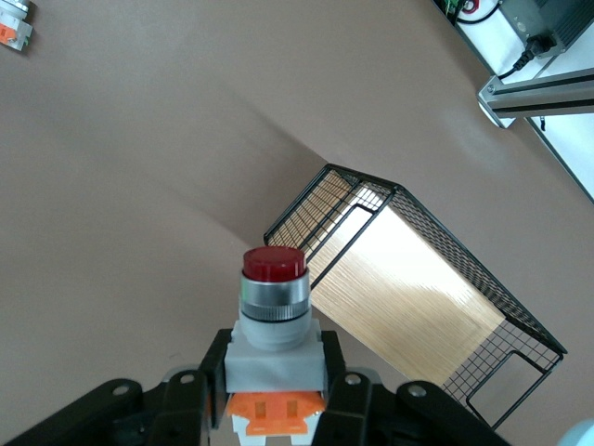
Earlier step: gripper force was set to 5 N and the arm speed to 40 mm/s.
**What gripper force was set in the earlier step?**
5 N

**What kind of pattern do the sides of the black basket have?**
The sides are an open wire mesh that forms a grid.

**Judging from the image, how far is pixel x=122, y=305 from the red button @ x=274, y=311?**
51.8 cm

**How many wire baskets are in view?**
There is one wire basket in view.

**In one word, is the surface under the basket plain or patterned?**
Plain

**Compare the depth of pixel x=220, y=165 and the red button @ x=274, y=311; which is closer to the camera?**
the red button @ x=274, y=311

